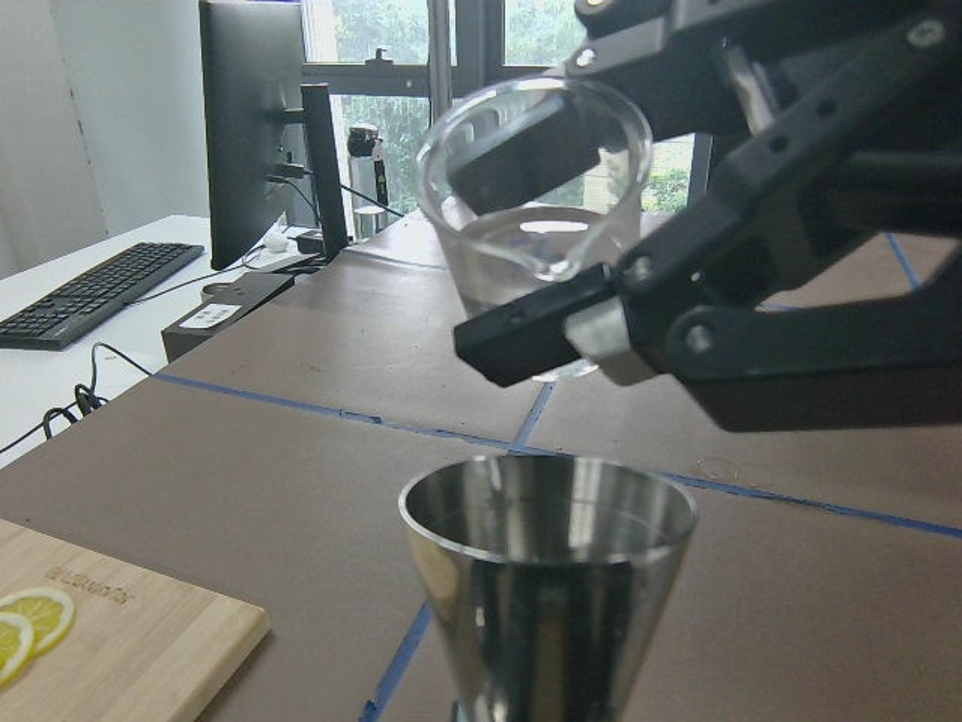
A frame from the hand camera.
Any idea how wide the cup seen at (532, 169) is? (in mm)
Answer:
52 mm
